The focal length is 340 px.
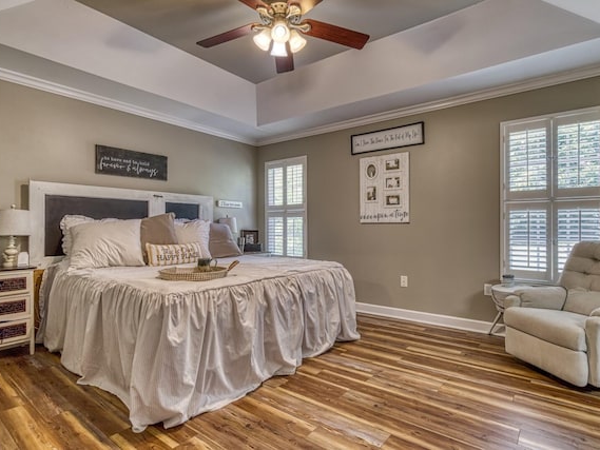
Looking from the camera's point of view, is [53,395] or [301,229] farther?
[301,229]

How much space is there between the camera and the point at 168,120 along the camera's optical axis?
4.15m

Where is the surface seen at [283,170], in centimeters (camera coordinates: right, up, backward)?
(-25, 81, -508)

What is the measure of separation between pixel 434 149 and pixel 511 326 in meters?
1.96

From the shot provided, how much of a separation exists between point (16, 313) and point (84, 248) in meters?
0.72

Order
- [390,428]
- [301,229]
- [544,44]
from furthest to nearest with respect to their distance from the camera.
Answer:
1. [301,229]
2. [544,44]
3. [390,428]

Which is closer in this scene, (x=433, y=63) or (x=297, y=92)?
(x=433, y=63)

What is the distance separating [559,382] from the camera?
7.69 ft

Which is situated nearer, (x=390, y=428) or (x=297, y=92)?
(x=390, y=428)

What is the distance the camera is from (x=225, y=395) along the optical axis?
212cm

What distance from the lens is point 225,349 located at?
2148 mm

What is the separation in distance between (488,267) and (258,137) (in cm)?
349

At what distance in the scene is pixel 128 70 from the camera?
320cm

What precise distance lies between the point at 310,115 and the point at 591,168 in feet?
9.09

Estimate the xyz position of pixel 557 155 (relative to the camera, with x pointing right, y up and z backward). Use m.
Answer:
(2.32, 0.63, -3.05)

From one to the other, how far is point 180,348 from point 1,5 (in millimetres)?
2466

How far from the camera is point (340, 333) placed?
3.16m

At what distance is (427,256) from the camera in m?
3.79

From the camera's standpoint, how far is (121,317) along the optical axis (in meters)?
2.03

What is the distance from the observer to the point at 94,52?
117 inches

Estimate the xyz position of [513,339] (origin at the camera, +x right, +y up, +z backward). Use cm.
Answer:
(166, -89, -264)

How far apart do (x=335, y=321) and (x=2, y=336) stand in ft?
8.68

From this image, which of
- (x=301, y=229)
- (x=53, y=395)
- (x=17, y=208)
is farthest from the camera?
(x=301, y=229)
